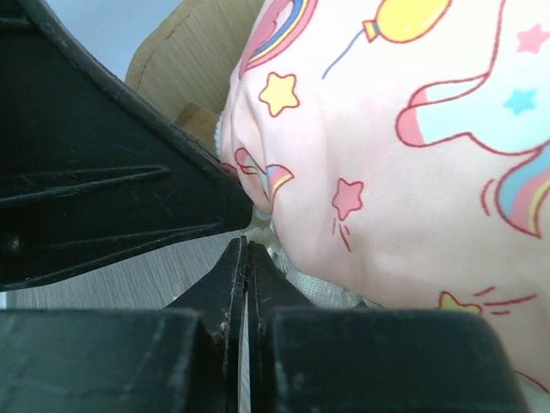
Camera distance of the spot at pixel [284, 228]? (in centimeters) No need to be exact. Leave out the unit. 9
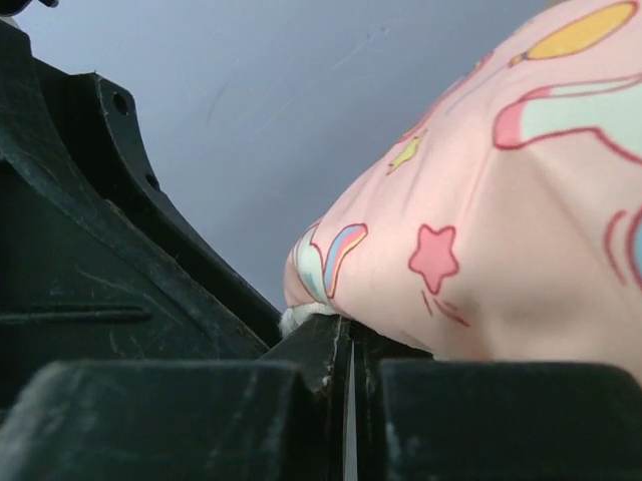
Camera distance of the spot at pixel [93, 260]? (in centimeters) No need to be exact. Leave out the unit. 12
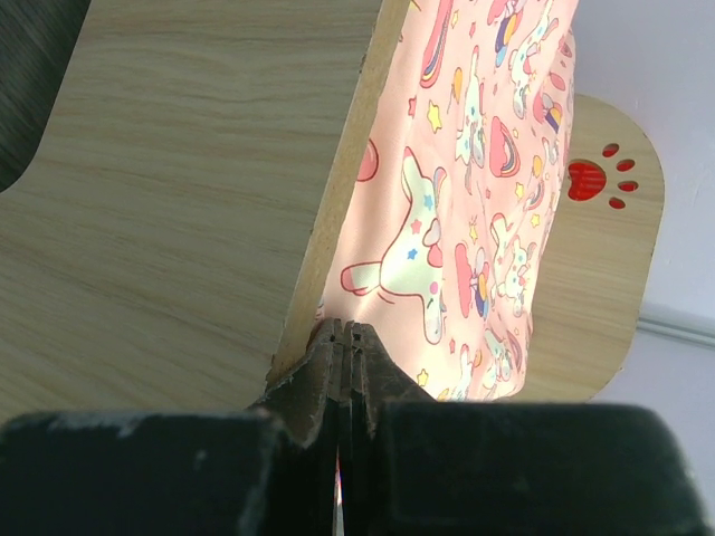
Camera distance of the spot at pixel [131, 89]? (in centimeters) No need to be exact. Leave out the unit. 13
